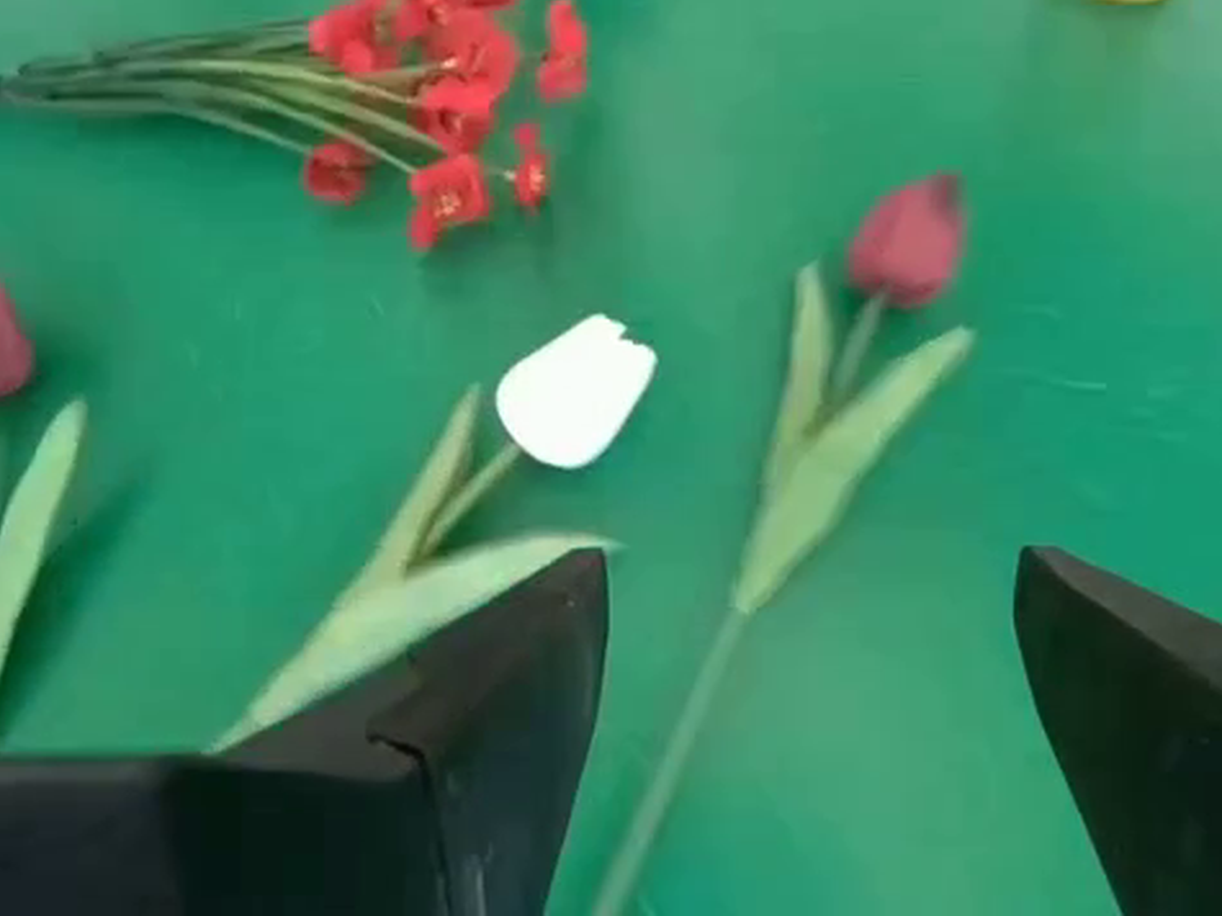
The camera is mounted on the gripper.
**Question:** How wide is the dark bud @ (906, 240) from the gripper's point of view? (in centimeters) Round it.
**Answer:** I'd estimate 3 cm.

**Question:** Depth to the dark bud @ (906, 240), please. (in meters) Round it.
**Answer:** Approximately 0.27 m.

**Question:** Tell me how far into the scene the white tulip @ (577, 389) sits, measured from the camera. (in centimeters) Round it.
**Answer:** Around 25 cm.

